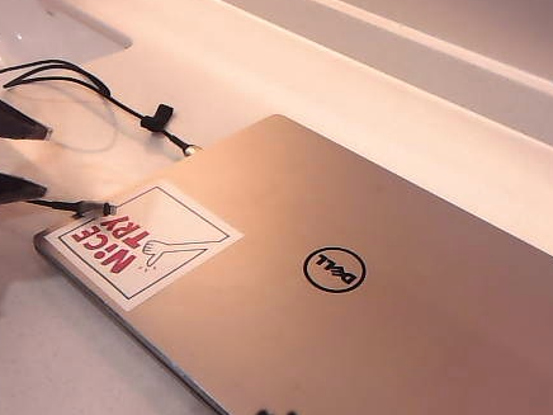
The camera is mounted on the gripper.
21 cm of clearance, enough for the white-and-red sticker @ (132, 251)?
Yep.

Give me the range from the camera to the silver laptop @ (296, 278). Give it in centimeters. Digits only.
36.3

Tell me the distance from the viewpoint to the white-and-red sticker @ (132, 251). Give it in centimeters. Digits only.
36.9

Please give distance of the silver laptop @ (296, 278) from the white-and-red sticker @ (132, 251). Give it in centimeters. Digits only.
10.6

